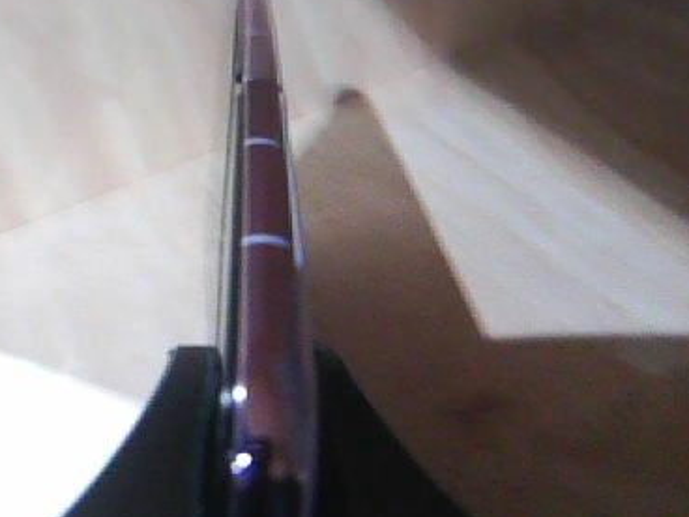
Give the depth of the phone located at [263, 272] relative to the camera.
0.099 m.
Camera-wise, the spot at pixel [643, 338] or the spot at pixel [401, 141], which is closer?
The spot at pixel [643, 338].
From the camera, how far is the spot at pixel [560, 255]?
0.236 m.
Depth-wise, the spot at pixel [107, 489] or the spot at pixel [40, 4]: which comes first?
The spot at pixel [107, 489].
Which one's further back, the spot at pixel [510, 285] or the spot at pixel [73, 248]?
The spot at pixel [73, 248].
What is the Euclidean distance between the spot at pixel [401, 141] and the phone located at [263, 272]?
0.196 m.
